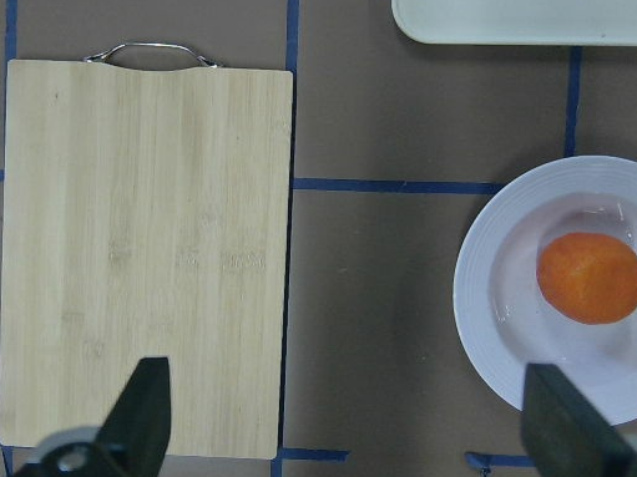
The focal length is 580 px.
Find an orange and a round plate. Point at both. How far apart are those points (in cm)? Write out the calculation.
Orange: pixel (589, 272), depth ≈ 43.2 cm
Round plate: pixel (618, 363), depth ≈ 48.9 cm
Gap in the image plane ≈ 10.2 cm
Depth gap = 48.9 - 43.2 = 5.7 cm
Straight-line distance = √(gap in the image plane² + depth gap²) = √(10.2² + 5.7²) = 11.7 cm
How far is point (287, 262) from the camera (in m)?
0.510
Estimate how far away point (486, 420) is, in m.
0.512
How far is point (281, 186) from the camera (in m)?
0.495
